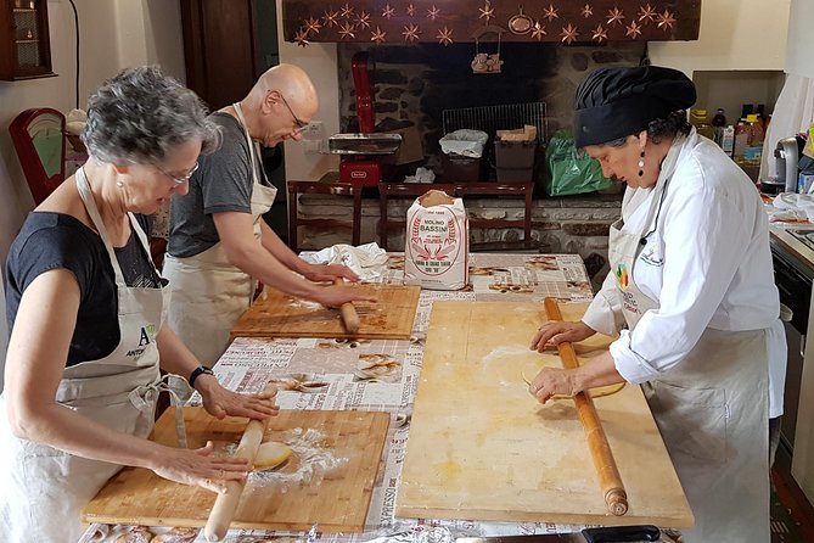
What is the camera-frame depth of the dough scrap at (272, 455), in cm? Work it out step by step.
Edges: (256, 455), (291, 455)
True span across the view: about 5.7 cm
Apparent span = 291 - 256 = 35 px
Focal length: about 840 px
Depth = focal length * true span / apparent span = 840 * 5.7 / 35 = 136.8 cm
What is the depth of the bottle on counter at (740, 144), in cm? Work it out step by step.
Edges: (743, 121), (739, 162)
True span across the view: about 19.9 cm
Apparent span = sqrt((743 - 739)^2 + (162 - 121)^2) = 41 px
Depth = focal length * true span / apparent span = 840 * 19.9 / 41 = 407.7 cm
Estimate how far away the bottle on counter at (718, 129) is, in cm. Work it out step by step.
Edges: (720, 108), (720, 146)
True span across the view: about 18.7 cm
Apparent span = 146 - 108 = 38 px
Depth = focal length * true span / apparent span = 840 * 18.7 / 38 = 413.4 cm
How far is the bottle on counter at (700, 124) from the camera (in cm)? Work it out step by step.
Edges: (699, 108), (710, 139)
True span across the view: about 16.3 cm
Apparent span = sqrt((710 - 699)^2 + (139 - 108)^2) = 33 px
Depth = focal length * true span / apparent span = 840 * 16.3 / 33 = 414.9 cm
